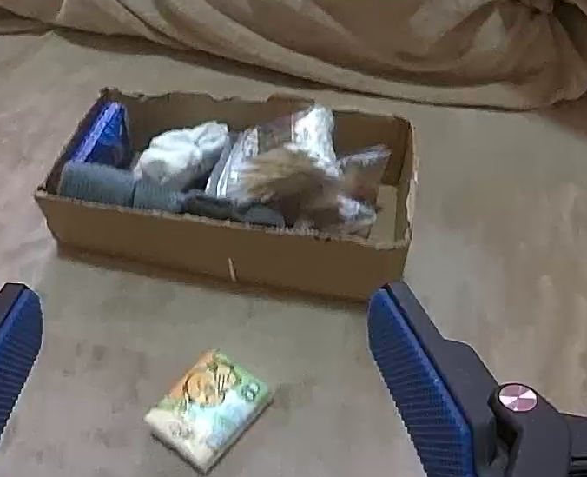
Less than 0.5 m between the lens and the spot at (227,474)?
Yep.
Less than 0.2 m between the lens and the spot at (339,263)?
Nope.
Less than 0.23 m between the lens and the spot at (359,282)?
Nope.
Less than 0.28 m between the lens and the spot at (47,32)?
Nope.
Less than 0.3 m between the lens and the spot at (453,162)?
Nope.
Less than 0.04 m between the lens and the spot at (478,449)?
Nope.
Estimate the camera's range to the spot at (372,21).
0.467 m.
